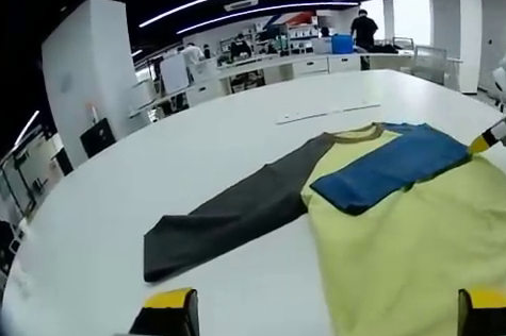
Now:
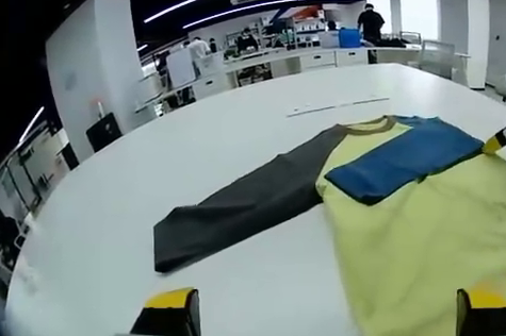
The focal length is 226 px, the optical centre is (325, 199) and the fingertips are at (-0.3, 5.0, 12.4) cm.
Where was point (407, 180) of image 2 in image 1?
[393, 188]
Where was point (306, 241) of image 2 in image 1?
[291, 253]
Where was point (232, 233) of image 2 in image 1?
[218, 244]
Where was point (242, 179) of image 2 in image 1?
[230, 188]
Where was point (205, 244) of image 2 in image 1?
[191, 254]
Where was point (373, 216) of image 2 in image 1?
[357, 226]
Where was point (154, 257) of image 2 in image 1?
[144, 267]
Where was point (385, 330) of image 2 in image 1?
out of view
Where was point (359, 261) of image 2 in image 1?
[343, 272]
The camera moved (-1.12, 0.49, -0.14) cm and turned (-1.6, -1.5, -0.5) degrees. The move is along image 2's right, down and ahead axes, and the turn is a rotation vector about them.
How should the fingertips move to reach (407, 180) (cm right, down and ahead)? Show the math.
In image 1: (393, 188)
Lens distortion: small
Without the rotation = (393, 188) rotated by (1.6, 1.5, 0.5) degrees = (400, 182)
Parallax in x = 400 - 407 = -7 px, too small to triangulate
Depth ≈ 29.0 cm
Right of the camera ≈ 11.1 cm
Down from the camera ≈ -2.6 cm
From the fingertips = (right, down, depth) - fingertips = (11.1, -2.6, 29.0) - (-0.3, 5.0, 12.4) = (11.4, -7.6, 16.6) cm
Between the fingers? no
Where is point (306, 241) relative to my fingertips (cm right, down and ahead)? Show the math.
In image 1: (291, 253)
Lens distortion: small
Without the rotation = (291, 253) rotated by (1.6, 1.5, 0.5) degrees = (297, 246)
Parallax in x = 297 - 306 = -9 px, too small to triangulate
Depth ≈ 25.1 cm
Right of the camera = (x - centre x) · depth / focal length = (306 - 325) · 25.1 / 226 = -2.1 cm
Down from the camera = (y - centre y) · depth / focal length = (241 - 199) · 25.1 / 226 = 4.7 cm
From the fingertips = (right, down, depth) - fingertips = (-2.1, 4.7, 25.1) - (-0.3, 5.0, 12.4) = (-1.8, -0.3, 12.7) cm
Between the fingers? no
